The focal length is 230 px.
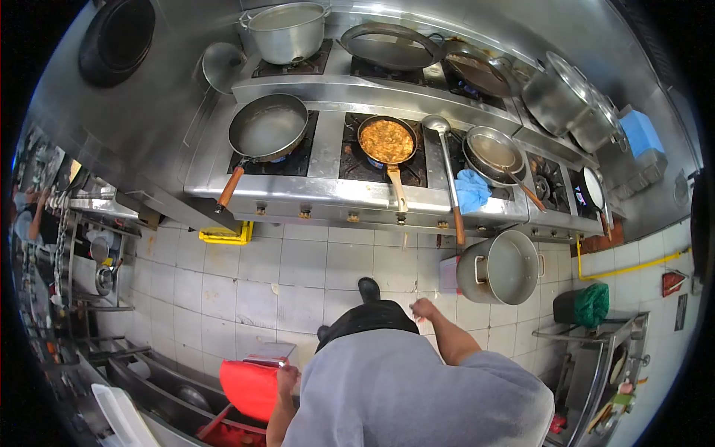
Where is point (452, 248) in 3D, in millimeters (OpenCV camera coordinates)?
(639, 163, 1487)

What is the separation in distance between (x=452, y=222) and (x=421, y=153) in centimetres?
29.2

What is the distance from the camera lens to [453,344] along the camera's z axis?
1.502 ft

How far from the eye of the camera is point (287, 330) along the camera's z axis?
1.235m

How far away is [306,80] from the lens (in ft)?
2.509

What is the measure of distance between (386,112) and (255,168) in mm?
539

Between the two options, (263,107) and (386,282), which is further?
(386,282)

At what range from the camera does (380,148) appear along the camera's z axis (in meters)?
0.722

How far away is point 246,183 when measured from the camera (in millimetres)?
1049

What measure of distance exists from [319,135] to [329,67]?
0.315 metres

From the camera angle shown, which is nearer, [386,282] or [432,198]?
[432,198]

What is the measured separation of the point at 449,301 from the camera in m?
1.376

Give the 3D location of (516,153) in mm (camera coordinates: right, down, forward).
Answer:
(599, -276, 694)

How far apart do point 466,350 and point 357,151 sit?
68.3 cm

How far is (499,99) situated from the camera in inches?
30.85

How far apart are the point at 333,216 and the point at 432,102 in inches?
25.62

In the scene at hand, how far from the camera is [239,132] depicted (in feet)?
2.140

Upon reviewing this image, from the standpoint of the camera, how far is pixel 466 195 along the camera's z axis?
72.5 cm

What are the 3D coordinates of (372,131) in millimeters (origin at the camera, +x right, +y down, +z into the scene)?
(41, -320, 734)

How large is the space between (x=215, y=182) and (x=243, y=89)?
0.415 m
